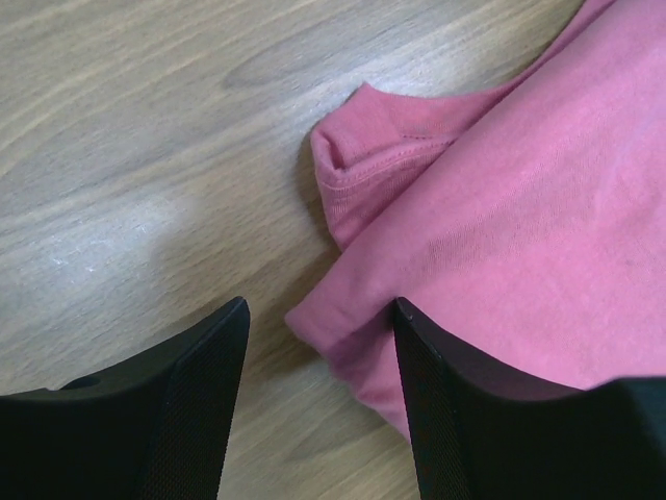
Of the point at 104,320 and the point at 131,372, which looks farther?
the point at 104,320

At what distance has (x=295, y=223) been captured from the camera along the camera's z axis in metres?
0.166

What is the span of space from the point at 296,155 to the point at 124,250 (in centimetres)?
7.4

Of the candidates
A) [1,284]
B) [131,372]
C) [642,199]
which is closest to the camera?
[131,372]

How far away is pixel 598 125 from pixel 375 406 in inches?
5.64

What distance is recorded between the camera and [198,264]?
0.158 meters

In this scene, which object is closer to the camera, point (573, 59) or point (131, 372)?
point (131, 372)

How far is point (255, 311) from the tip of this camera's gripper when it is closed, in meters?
0.032

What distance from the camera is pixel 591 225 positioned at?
0.579 feet

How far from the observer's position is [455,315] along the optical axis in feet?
0.548

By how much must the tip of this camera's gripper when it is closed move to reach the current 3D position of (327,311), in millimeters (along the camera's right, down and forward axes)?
(3, 4, 1)

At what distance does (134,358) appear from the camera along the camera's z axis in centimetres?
9.1

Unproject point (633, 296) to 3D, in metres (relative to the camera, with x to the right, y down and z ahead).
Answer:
(0.136, 0.019, 0.184)

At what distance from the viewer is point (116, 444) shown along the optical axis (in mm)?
61

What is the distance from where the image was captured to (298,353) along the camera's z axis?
173 mm

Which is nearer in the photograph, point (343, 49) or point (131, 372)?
point (131, 372)

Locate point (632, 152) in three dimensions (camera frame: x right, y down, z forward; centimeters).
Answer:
(12.8, -4.5, 17.4)

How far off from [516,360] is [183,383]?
0.469ft

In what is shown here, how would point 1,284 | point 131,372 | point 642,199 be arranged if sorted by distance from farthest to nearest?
point 642,199 > point 1,284 > point 131,372

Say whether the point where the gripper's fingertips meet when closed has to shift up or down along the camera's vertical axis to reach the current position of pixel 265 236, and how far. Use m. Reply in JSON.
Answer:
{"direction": "up", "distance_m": 0.024}

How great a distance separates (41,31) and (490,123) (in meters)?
0.164

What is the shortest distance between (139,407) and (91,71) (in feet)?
0.416

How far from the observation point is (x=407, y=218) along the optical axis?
0.153 meters

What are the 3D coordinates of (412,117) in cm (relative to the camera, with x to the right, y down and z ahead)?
(3.2, -5.9, 17.2)

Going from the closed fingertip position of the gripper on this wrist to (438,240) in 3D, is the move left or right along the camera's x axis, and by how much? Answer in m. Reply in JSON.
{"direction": "right", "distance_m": 0.045}

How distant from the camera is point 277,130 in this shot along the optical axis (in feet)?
0.524

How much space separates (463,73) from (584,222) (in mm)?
84
